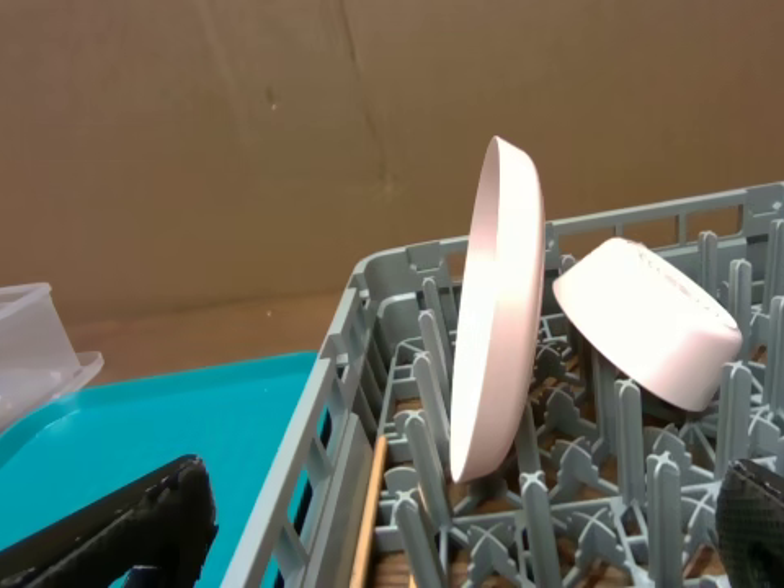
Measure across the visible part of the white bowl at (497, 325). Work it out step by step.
Physical size ≈ 14.8 cm
Edges: (479, 475), (519, 151)
Apparent size = √((519 - 479)² + (475 - 151)²) = 326 px
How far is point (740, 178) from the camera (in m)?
0.567
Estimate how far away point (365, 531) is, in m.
0.290
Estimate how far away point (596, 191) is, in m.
0.584
